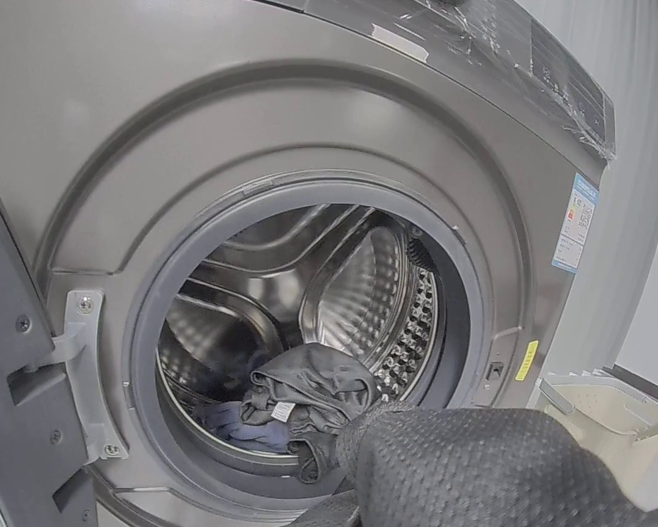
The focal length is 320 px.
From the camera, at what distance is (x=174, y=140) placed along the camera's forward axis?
0.185 m

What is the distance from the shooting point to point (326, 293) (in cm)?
53.8

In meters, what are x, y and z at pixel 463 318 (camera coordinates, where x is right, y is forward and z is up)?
(0.132, 0.293, -0.051)

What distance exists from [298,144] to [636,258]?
2.279 m

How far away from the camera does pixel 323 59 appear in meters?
0.194

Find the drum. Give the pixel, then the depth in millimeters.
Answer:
[323, 297], 536 millimeters

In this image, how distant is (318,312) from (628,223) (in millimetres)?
1879

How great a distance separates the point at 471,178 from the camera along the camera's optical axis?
25.2cm

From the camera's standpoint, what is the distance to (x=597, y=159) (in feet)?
0.961

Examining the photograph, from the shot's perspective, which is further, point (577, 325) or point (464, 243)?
point (577, 325)

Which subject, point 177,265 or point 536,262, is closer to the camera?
point 177,265

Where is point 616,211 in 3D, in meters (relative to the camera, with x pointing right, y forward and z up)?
(1.434, 1.240, 0.353)

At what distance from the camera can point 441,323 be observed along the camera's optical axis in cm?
33.7

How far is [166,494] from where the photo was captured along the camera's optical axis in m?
0.218

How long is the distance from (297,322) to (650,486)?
1313mm

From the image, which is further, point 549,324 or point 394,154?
point 549,324

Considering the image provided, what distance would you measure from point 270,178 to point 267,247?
0.302m

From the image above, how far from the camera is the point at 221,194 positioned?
7.88 inches
